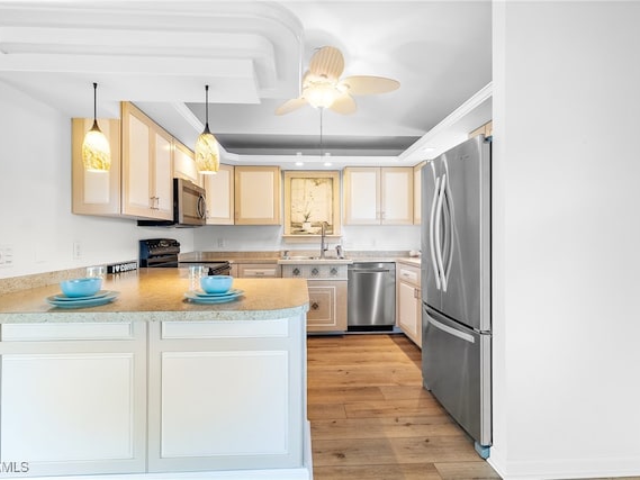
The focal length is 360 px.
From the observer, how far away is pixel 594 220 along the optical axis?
181 cm

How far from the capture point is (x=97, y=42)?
148 cm

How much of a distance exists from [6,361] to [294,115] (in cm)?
297

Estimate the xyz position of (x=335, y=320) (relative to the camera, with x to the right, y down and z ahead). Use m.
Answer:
(0.17, 0.91, 4.09)

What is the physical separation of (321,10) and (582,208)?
5.55ft

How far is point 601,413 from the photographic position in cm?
182

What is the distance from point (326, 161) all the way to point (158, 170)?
195cm

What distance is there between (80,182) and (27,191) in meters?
0.36

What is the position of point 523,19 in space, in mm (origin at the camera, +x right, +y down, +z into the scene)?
(977, -1059, 1777)

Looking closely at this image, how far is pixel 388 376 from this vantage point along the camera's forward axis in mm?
2963

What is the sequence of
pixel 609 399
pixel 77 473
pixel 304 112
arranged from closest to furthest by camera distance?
pixel 77 473 < pixel 609 399 < pixel 304 112

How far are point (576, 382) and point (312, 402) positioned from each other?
1.52m

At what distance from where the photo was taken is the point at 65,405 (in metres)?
1.51

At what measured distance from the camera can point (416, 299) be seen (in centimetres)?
357

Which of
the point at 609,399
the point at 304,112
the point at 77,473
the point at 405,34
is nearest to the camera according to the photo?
the point at 77,473

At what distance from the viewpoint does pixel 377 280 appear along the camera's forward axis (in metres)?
4.18

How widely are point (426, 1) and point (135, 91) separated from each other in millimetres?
1597

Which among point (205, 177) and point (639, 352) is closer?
point (639, 352)

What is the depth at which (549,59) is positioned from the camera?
1785 mm

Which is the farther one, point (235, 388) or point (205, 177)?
point (205, 177)

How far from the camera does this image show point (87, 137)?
1.72m

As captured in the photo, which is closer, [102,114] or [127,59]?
[127,59]

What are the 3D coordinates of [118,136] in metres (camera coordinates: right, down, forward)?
(-1.24, -0.63, 2.20)
